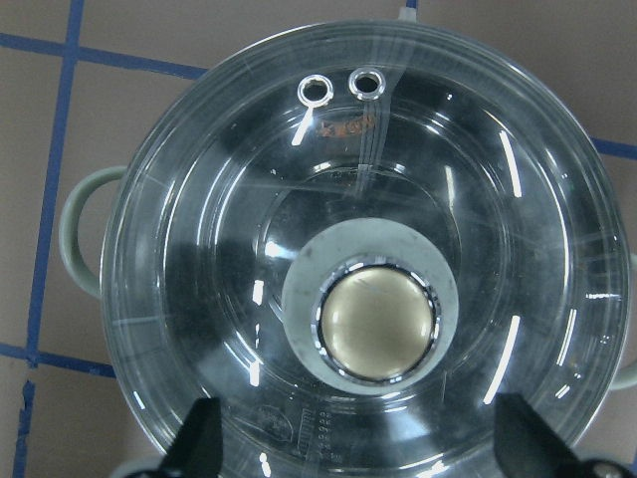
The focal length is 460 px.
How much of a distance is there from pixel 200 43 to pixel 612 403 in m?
0.411

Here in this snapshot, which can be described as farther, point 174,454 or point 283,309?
point 283,309

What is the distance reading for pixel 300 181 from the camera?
300 mm

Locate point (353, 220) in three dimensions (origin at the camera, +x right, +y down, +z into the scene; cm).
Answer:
(1.3, -0.8, 18.0)

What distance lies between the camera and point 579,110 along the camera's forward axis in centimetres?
33.3

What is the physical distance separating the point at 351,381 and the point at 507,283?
148mm

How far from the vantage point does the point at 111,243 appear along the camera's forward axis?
0.726 ft

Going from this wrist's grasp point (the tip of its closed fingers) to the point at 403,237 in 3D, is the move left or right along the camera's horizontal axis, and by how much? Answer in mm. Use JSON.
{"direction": "right", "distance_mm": 20}

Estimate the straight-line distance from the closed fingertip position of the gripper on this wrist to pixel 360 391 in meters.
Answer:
0.012

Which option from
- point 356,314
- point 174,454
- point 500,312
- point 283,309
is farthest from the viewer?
point 500,312

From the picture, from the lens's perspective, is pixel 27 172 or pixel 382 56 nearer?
pixel 382 56

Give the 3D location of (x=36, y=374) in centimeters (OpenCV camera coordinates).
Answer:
(-22.5, 10.6, 36.5)

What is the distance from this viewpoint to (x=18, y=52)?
1.132 ft

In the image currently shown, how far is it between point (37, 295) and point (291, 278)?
278 mm

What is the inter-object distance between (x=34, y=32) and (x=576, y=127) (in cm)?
37.1

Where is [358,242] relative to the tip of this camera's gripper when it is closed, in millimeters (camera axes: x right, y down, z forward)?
(3, -57, 15)

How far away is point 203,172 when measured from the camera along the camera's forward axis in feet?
0.797

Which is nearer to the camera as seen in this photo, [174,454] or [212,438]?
[174,454]

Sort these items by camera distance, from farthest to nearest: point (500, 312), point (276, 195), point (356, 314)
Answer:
point (276, 195)
point (500, 312)
point (356, 314)

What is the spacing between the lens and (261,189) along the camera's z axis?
0.958ft

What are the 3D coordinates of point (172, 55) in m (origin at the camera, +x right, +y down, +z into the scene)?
(-0.109, -0.137, 0.341)

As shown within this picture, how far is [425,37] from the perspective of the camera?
0.681ft

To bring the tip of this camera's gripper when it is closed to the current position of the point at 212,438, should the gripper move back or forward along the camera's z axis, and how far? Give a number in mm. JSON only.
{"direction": "back", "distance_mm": 26}

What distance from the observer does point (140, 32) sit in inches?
13.40

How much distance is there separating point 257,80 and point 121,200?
3.34 inches

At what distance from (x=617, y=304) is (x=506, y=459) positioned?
0.389ft

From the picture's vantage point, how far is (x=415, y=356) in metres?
0.156
